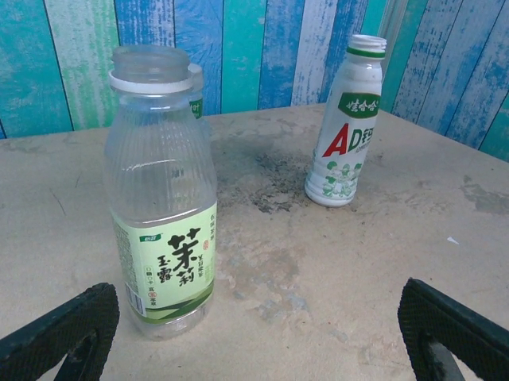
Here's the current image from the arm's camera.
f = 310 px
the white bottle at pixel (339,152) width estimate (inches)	2.2
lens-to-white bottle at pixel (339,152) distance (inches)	14.1
